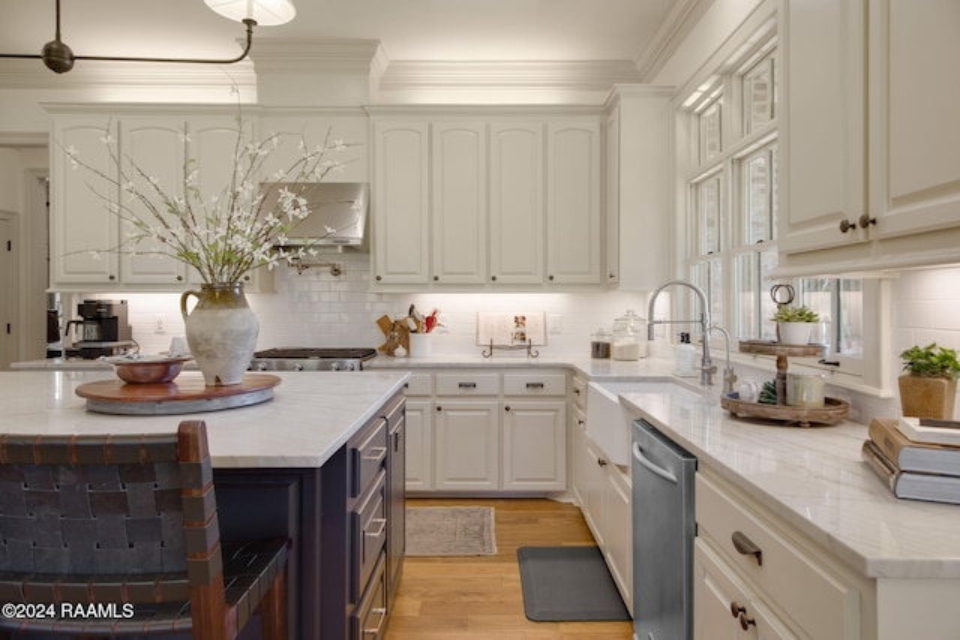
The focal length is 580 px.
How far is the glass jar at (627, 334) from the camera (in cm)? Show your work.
Edge pixels: (629, 309), (629, 360)
Actual size ~ 33.5 cm
Apparent size = 360 - 309 = 51 px
Depth = focal length * actual size / apparent size = 580 * 33.5 / 51 = 381.0 cm
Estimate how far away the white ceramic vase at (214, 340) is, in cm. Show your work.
Edge pixels: (220, 284), (220, 385)
Actual size ~ 31.6 cm
Apparent size = 385 - 284 = 101 px
Depth = focal length * actual size / apparent size = 580 * 31.6 / 101 = 181.5 cm
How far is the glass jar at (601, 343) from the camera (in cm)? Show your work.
Edge pixels: (601, 328), (601, 359)
Actual size ~ 20.9 cm
Apparent size = 359 - 328 = 31 px
Depth = focal length * actual size / apparent size = 580 * 20.9 / 31 = 391.0 cm
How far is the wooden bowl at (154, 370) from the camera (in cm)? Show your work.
Edge pixels: (112, 363), (187, 360)
Actual size ~ 24.2 cm
Apparent size = sqrt((187 - 112)**2 + (363 - 360)**2) = 75 px
Depth = focal length * actual size / apparent size = 580 * 24.2 / 75 = 187.1 cm
